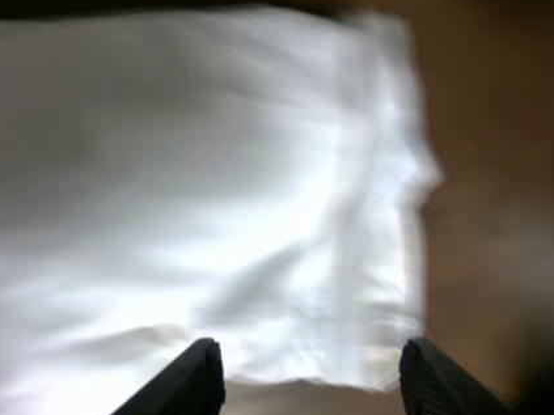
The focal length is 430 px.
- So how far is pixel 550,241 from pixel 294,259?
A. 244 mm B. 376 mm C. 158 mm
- A
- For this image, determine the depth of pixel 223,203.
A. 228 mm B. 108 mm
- A
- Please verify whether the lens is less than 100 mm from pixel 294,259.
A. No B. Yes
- A
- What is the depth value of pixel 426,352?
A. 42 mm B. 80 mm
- B
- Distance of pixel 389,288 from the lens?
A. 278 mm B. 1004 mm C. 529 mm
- A
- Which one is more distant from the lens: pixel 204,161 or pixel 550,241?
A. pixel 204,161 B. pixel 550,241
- B
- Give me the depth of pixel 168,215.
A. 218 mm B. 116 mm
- A
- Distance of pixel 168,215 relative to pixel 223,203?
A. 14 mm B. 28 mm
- B
